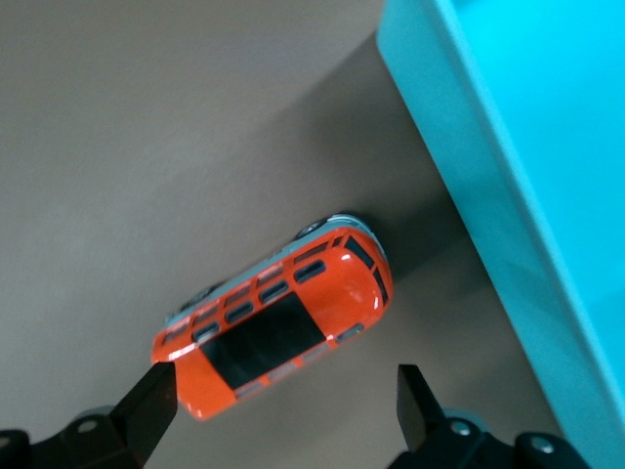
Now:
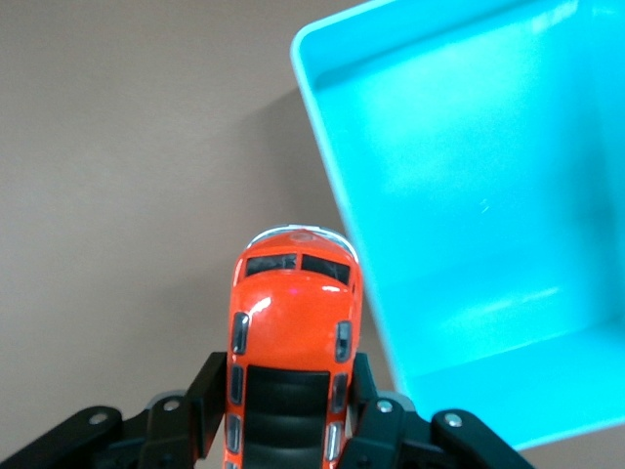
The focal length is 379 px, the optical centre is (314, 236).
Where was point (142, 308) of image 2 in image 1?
hidden
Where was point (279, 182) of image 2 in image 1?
[345, 207]
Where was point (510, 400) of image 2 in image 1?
out of view
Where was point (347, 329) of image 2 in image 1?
moved
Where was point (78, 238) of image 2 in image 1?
[51, 342]
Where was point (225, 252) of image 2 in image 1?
hidden
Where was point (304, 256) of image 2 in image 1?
moved
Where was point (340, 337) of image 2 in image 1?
moved
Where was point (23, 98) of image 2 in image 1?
out of view
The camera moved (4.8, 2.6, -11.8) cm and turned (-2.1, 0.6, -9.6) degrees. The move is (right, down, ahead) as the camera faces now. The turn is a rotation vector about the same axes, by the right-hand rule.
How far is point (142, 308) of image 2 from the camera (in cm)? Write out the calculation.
Same point in image 1: hidden, so can't triangulate
Depth by eye: about 35.7 cm
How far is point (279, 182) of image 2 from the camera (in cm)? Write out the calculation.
Same point in image 1: (345, 207)
Lens distortion: small
Corrected for the turn = (345, 207) rotated by (2.1, -0.6, 9.6) degrees = (347, 198)
Shift in x = 347 - 279 = 68 px
Pixels from centre = 347 - 314 = 33 px
Depth = (focal length * move right - pixels from centre * move ahead) / shift = (379 * 4.8 - 33 * (-11.8)) / 68 = (1819.2 - (-389.4)) / 68 = 2208.6 / 68 = 32.5 cm
